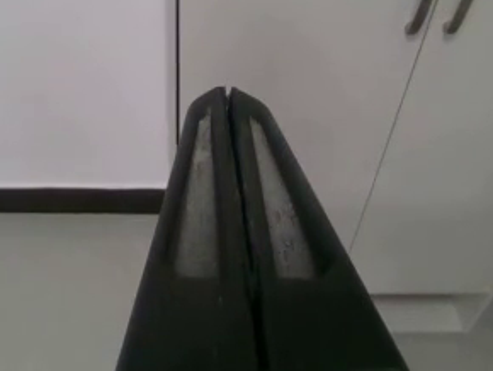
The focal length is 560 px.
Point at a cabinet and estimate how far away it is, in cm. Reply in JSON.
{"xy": [322, 39], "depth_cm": 57.9}
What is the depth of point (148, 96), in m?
1.006
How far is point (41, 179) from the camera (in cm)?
115.2
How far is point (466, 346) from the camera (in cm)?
102.4
